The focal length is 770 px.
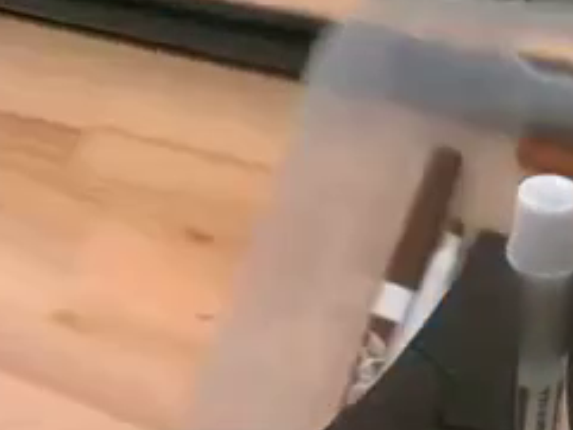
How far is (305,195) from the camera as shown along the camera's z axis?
0.904 feet

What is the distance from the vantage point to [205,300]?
0.924 ft

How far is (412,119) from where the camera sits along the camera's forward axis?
0.27m

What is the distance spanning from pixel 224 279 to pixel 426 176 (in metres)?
0.08

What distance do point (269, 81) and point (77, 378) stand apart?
125 millimetres

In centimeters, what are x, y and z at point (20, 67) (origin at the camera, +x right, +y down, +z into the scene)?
(-10.9, -6.3, 34.8)

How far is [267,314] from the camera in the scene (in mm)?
270

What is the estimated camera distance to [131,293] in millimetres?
296

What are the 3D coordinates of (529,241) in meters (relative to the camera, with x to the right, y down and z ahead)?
(0.030, 0.003, 0.091)

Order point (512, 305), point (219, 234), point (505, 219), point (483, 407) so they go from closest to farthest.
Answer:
point (483, 407) < point (512, 305) < point (505, 219) < point (219, 234)

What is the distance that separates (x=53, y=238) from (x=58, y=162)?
0.101 ft

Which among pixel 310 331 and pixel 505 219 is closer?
pixel 505 219

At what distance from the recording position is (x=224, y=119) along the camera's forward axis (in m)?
0.30

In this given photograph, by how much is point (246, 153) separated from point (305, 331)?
70mm

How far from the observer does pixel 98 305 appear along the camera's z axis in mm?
300

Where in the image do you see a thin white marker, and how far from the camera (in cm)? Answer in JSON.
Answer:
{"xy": [548, 217], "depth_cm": 8.8}

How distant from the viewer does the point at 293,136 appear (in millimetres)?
284
